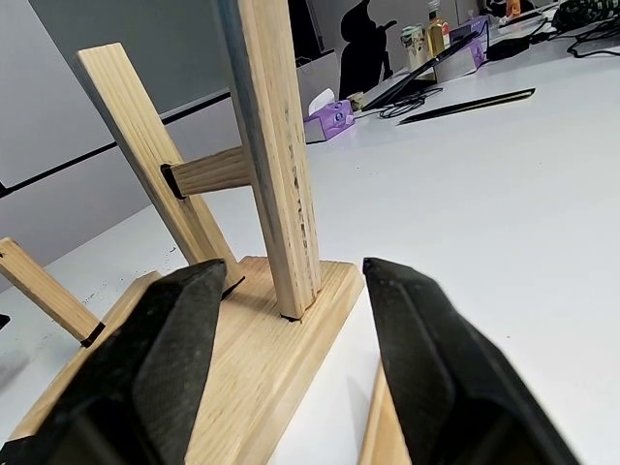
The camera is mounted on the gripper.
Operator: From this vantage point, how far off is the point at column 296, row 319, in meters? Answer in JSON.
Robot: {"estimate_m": 0.205}
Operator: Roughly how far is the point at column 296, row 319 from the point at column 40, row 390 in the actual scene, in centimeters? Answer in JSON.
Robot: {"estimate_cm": 28.8}
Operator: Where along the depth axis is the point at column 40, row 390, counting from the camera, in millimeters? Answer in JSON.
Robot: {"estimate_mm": 291}
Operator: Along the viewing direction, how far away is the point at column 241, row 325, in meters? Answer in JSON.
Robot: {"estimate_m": 0.222}
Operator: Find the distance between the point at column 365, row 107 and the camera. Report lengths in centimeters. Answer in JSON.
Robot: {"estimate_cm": 82.4}
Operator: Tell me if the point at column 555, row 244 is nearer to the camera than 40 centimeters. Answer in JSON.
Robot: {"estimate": true}
